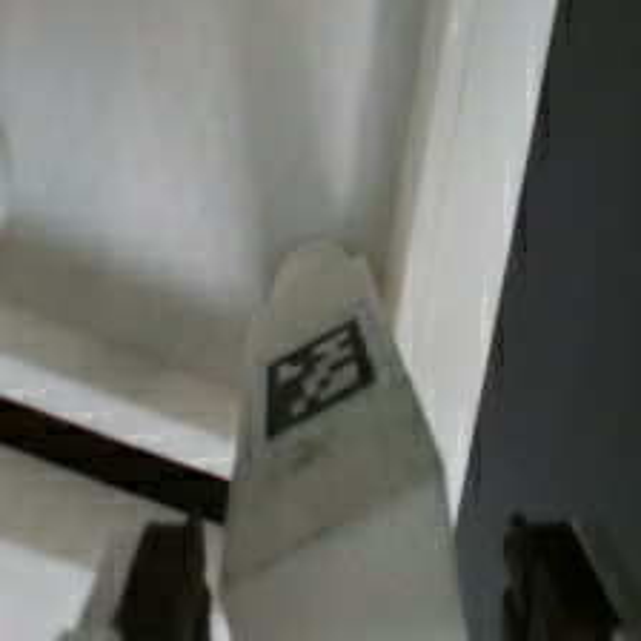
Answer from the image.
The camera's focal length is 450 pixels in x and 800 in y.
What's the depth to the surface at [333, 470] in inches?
The surface at [333, 470] sits about 2.8 in away.
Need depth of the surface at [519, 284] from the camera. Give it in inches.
Depth: 6.2 in.
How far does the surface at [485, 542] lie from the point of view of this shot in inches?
I'd say 6.6 in.
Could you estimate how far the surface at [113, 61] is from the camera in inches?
Its depth is about 5.5 in.
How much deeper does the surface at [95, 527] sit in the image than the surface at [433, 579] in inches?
By about 2.6 in.
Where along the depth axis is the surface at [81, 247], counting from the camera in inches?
Approximately 5.7 in.
